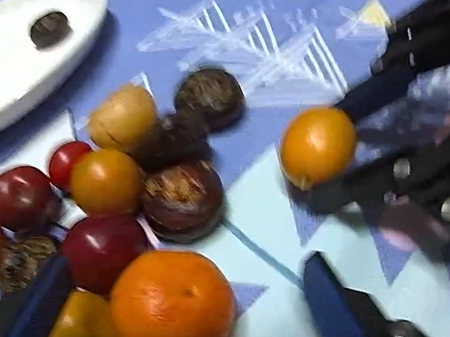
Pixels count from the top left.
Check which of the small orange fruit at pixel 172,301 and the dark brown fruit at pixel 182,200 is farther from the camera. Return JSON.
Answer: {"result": "dark brown fruit"}
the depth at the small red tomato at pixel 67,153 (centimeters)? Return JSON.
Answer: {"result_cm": 19.6}
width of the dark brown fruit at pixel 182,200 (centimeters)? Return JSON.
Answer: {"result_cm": 3.9}
